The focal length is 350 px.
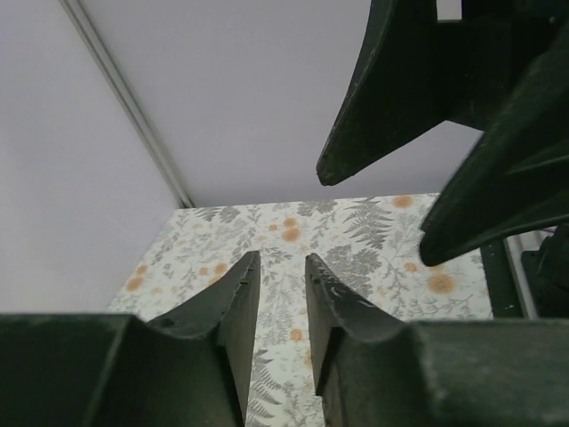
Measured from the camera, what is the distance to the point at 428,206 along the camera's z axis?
0.677 m

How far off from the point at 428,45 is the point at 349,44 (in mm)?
496

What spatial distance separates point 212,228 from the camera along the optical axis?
0.823 meters

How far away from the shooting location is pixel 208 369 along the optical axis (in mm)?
56

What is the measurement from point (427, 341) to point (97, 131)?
0.808m

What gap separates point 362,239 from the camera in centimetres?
66.0

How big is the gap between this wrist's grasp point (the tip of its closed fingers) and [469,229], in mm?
74

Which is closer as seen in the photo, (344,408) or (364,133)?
(344,408)

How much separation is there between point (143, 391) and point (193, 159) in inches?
33.83

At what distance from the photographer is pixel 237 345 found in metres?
0.086

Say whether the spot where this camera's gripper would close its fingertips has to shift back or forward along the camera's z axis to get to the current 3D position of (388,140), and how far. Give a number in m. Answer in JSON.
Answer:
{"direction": "forward", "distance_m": 0.027}

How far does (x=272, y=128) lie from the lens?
2.452 feet

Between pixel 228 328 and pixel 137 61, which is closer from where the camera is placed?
pixel 228 328

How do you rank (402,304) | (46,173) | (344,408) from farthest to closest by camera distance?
1. (46,173)
2. (402,304)
3. (344,408)

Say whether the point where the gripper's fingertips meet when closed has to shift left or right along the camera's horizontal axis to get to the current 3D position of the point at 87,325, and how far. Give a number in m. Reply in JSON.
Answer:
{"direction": "left", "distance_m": 0.018}

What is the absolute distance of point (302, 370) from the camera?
49.8cm

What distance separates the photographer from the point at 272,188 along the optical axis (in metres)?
0.854

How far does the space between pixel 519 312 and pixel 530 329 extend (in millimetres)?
556

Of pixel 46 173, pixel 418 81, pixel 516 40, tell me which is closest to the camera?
pixel 516 40

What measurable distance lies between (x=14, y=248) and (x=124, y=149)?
30.9cm

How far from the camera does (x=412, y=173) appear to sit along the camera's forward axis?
0.736 meters

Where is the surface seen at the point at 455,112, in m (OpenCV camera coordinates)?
(0.088, -0.054, 0.178)

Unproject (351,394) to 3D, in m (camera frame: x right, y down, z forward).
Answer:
(0.012, 0.031, 0.061)

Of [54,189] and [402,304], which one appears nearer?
[402,304]

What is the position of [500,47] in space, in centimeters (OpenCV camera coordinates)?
(8.8, -6.9, 14.0)

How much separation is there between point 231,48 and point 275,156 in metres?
0.240

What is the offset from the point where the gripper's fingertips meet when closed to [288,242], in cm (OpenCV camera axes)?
(0.8, 3.3, 56.4)
